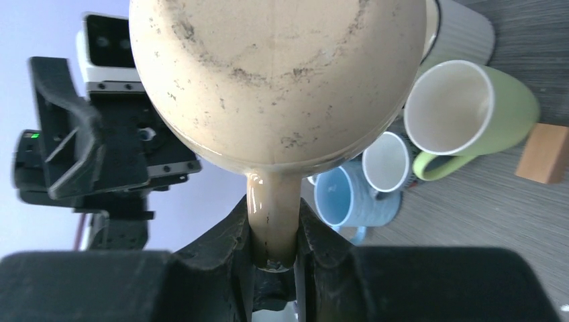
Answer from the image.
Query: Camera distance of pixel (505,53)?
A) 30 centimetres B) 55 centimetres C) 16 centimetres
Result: A
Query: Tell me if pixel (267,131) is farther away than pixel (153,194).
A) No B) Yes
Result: A
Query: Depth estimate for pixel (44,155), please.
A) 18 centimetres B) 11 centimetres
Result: A
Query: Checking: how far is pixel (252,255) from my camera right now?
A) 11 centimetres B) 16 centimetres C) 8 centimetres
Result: A
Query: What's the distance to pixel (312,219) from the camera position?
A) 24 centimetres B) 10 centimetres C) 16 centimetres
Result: B
